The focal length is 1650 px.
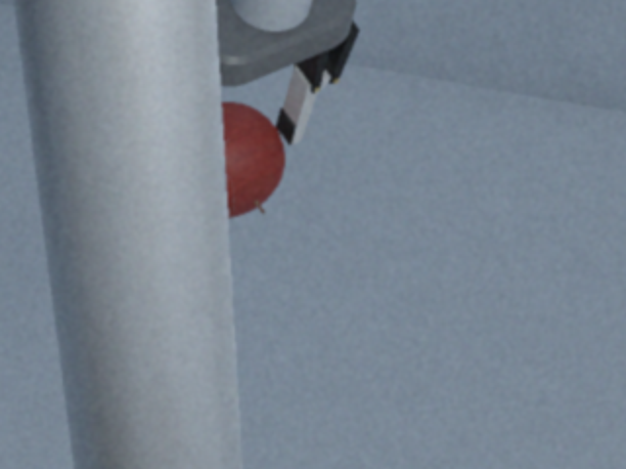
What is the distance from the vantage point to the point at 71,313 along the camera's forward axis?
1.849ft

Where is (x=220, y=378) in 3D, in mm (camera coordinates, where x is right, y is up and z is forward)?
(-33, -51, 586)

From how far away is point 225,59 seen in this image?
2.987 feet

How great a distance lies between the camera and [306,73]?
3.363ft

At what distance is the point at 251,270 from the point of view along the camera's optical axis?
9.278 feet

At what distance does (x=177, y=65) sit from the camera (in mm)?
510

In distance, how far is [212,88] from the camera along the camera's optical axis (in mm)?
530

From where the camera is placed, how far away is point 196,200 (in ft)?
1.772

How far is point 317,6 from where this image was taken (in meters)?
0.940

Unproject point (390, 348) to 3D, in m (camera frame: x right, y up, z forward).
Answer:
(0.124, -0.183, 2.639)

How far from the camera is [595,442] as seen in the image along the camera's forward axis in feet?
8.010

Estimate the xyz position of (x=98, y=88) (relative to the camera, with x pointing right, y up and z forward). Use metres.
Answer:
(-0.066, 0.045, 0.506)
